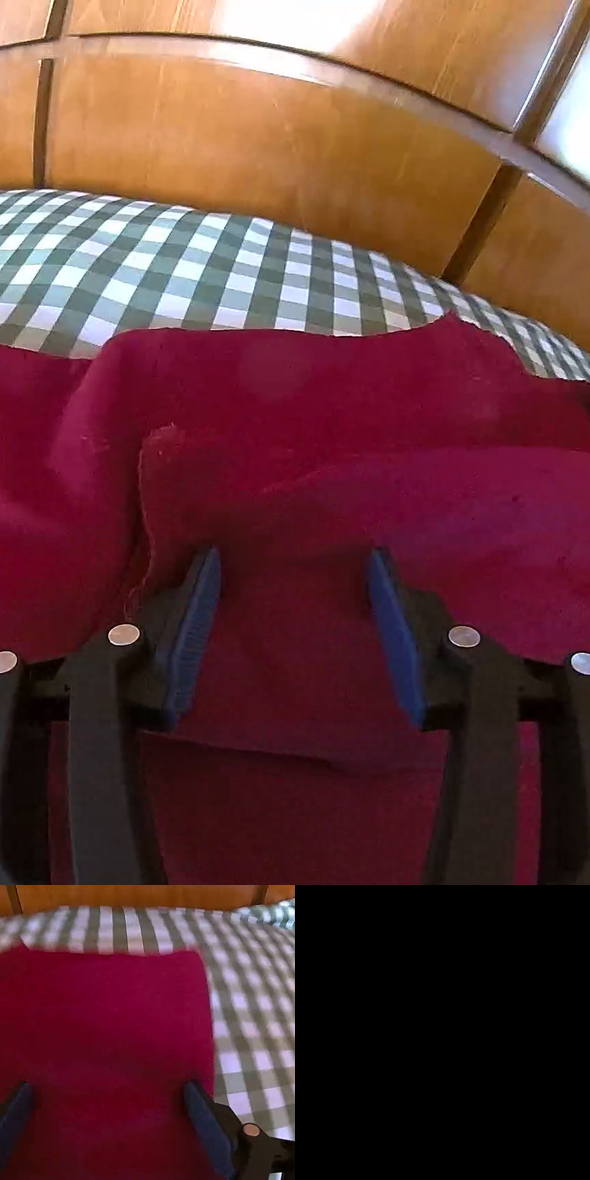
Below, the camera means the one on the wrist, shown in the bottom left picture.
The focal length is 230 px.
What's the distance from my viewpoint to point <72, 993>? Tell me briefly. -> The camera sees point <72, 993> at a depth of 15.3 centimetres.
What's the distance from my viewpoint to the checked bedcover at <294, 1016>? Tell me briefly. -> The camera sees the checked bedcover at <294, 1016> at a depth of 18.0 centimetres.
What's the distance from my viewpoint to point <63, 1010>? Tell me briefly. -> The camera sees point <63, 1010> at a depth of 14.4 centimetres.
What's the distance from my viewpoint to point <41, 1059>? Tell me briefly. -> The camera sees point <41, 1059> at a depth of 12.4 centimetres.
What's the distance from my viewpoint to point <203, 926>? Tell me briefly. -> The camera sees point <203, 926> at a depth of 25.1 centimetres.
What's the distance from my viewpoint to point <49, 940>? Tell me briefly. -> The camera sees point <49, 940> at a depth of 21.3 centimetres.
